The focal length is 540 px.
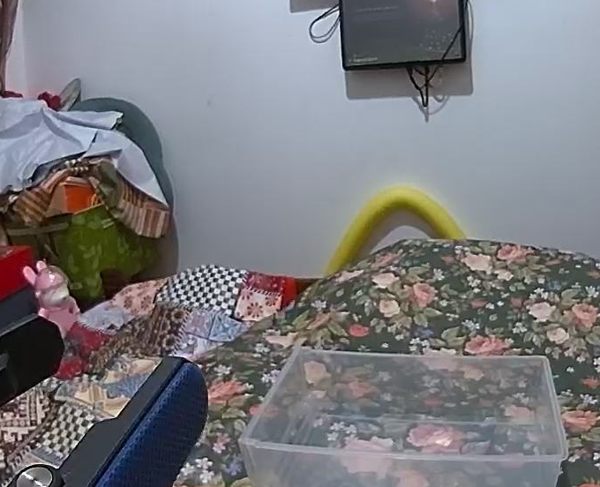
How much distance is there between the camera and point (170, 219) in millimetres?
2128

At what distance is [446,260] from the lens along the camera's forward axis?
0.940m

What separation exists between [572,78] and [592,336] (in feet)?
3.637

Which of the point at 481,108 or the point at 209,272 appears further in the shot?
the point at 481,108

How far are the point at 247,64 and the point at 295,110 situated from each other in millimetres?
242

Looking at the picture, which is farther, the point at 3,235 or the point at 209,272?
the point at 3,235

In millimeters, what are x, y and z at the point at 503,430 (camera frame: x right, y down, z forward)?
(191, 188, 488)

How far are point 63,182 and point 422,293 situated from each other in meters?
1.312

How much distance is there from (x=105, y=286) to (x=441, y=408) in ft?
4.096

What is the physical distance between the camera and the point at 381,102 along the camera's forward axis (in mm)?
1721

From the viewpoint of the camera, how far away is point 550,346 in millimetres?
705

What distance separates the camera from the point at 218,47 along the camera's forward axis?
185.8cm

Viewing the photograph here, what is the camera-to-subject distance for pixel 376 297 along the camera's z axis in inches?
33.87

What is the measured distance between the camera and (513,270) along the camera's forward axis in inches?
35.13

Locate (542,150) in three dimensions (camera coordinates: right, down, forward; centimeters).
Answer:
(76.0, -29.6, 159.1)

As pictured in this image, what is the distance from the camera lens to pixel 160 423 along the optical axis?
100mm

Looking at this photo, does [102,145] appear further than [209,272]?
Yes

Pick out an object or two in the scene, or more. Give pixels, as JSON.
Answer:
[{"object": "clear plastic bin", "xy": [405, 423]}]
